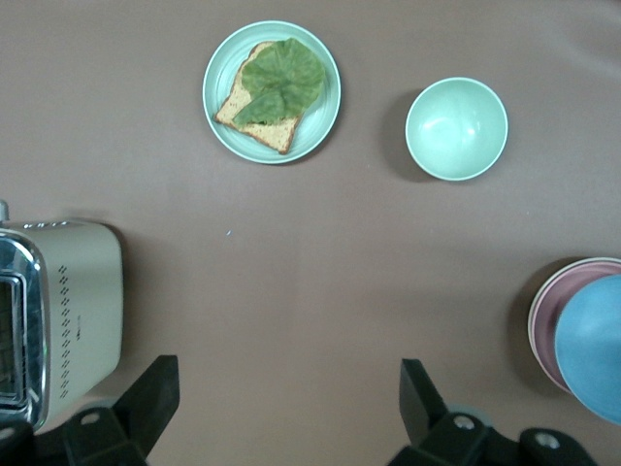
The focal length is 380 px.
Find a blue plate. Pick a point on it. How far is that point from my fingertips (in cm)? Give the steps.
Where the fingertips would meet: at (289, 379), depth ≈ 16.4 cm
Blue plate: at (313, 128), depth ≈ 54.4 cm
Ahead = object depth - fingertip depth = 54.4 - 16.4 = 38.0 cm
Right of the fingertips ≈ 1.1 cm
Down from the fingertips ≈ -21.9 cm
Distance = sqrt(ahead^2 + right^2 + down^2) = sqrt(38.0^2 + 1.1^2 + (-21.9)^2) = 43.9 cm
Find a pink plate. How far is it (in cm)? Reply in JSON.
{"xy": [578, 274], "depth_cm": 52.9}
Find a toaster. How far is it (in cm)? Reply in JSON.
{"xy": [61, 266], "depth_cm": 44.5}
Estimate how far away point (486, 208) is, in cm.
55.6
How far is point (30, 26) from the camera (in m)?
0.56
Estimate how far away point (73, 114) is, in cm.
57.1
